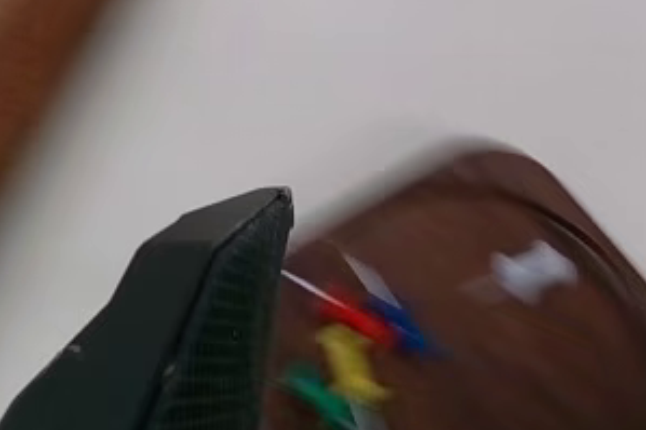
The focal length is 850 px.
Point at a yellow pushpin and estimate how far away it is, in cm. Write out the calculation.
Location: (346, 346)
Edge pixels: (332, 324), (366, 403)
Span in the image = √((366 - 332)² + (403 - 324)²) = 86 px
Actual span ≈ 1.7 cm
Depth = focal length · actual span / span in the image = 850 · 1.7 / 86 = 16.8 cm
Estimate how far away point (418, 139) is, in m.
0.209
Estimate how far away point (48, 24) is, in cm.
18.4
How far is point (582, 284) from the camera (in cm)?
18.5
